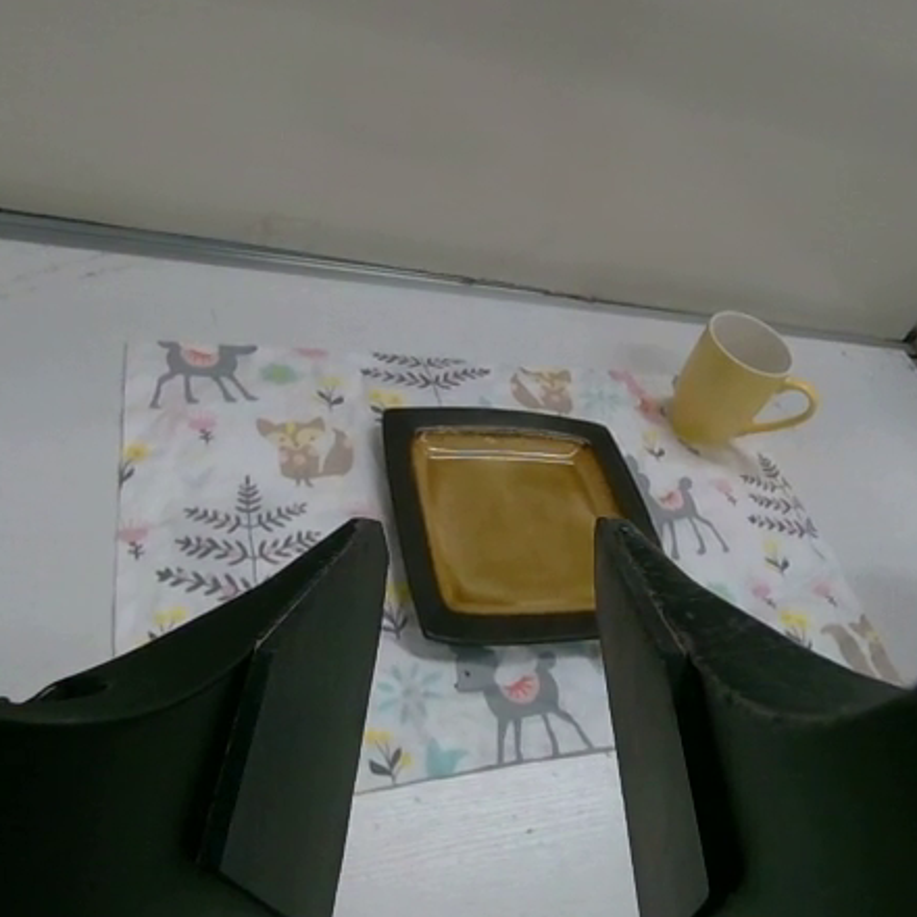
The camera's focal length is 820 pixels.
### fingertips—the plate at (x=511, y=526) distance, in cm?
Estimated at 44.4 centimeters.

